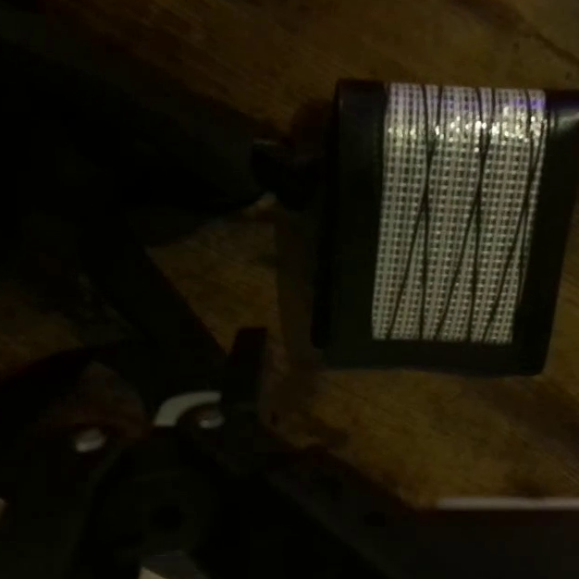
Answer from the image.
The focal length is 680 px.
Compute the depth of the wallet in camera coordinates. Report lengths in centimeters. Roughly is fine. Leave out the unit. 25
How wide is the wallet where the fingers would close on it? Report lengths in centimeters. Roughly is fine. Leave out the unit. 9
